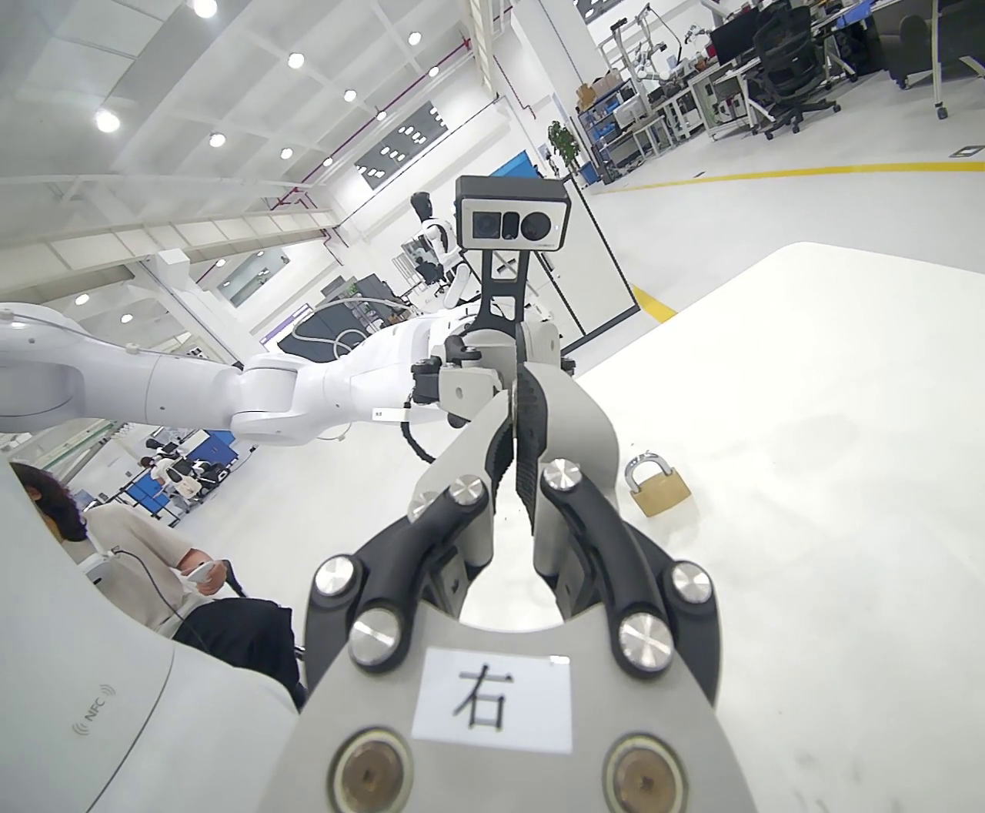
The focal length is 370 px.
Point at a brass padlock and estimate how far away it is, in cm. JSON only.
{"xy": [657, 492], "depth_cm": 31.5}
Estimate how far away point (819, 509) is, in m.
0.246
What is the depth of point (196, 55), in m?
2.918
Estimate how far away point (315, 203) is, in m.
6.079
